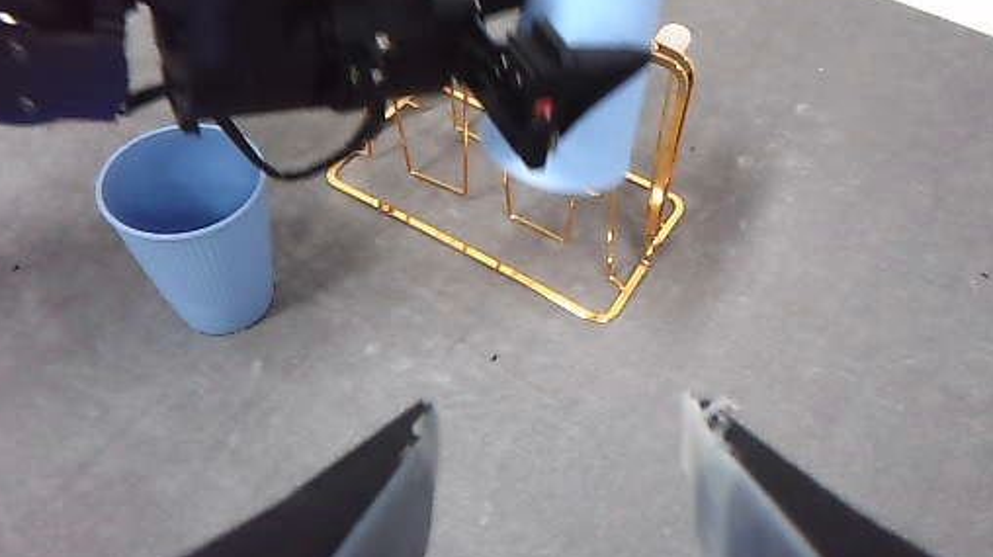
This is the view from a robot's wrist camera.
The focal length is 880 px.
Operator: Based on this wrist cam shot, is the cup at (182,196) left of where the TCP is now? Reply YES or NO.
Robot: YES
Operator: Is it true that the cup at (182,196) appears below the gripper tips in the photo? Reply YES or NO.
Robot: NO.
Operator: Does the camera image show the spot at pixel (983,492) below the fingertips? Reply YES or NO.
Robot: YES.
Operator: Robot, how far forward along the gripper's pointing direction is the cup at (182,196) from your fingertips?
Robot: Roughly 14.5 inches.
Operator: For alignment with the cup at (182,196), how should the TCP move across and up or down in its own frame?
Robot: 8.9 inches left, 3.2 inches down.
